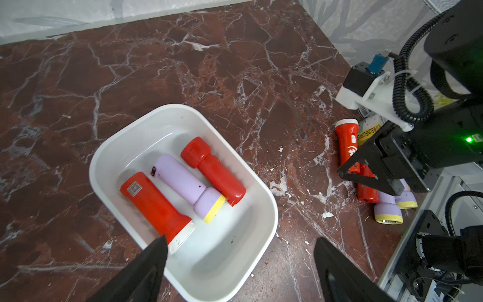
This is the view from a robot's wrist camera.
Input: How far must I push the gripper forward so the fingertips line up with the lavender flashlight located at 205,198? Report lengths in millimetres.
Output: 132 mm
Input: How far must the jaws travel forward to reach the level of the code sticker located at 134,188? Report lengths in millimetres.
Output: 129 mm
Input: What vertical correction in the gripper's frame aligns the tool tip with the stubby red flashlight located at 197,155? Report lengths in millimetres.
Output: down 43 mm
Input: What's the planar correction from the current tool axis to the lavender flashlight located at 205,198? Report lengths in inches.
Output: left 2.0 in / down 3.4 in
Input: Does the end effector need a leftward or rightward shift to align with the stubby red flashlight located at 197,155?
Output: left
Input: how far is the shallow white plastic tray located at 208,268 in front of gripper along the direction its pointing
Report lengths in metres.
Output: 0.092 m
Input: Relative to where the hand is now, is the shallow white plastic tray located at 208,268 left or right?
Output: left
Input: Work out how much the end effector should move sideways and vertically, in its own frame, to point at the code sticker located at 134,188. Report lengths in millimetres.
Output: left 149 mm / down 65 mm
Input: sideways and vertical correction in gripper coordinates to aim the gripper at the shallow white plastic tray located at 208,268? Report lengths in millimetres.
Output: left 48 mm / down 181 mm
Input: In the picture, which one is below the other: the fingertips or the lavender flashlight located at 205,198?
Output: the fingertips
